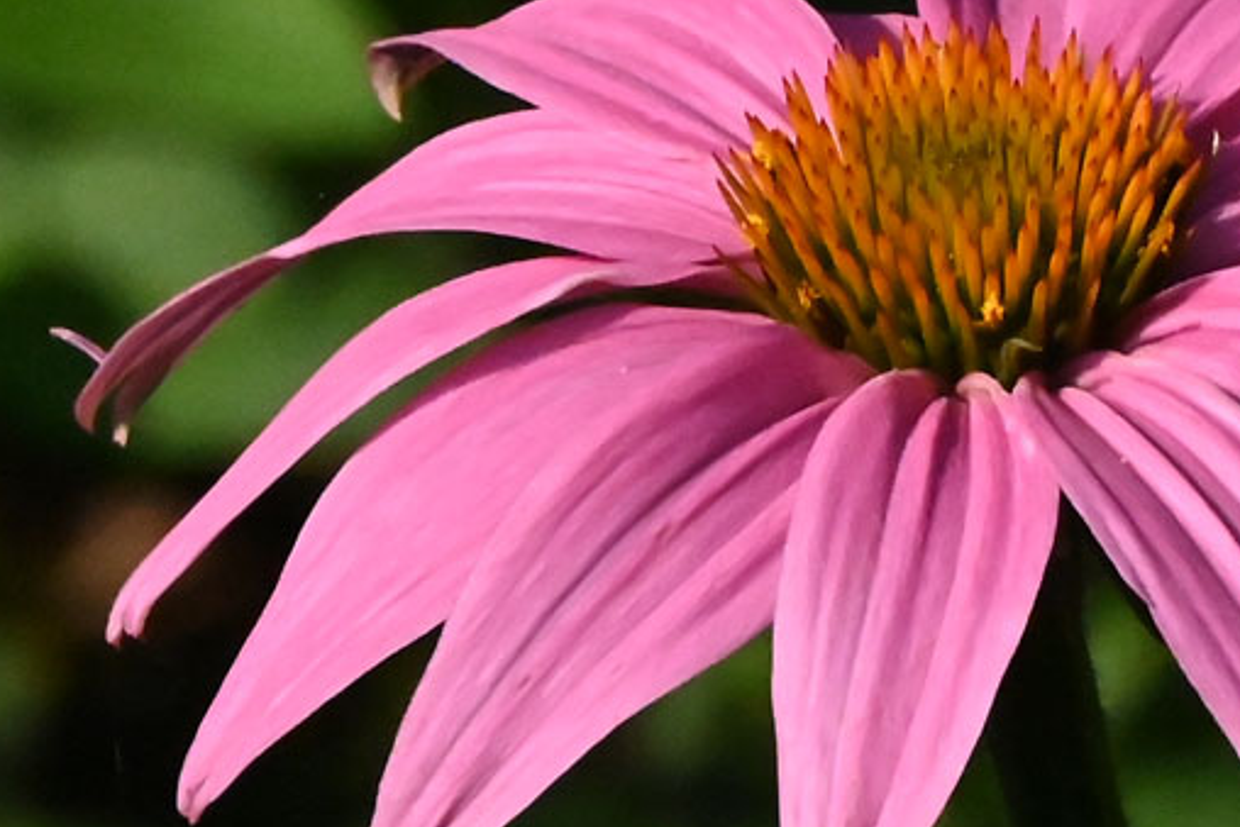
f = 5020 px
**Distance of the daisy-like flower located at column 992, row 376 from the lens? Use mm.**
approx. 279 mm

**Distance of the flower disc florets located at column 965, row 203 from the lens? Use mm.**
approx. 282 mm

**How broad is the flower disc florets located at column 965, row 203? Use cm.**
approx. 2.6 cm

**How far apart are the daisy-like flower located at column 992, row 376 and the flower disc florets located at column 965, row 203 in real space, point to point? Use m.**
approx. 0.011 m

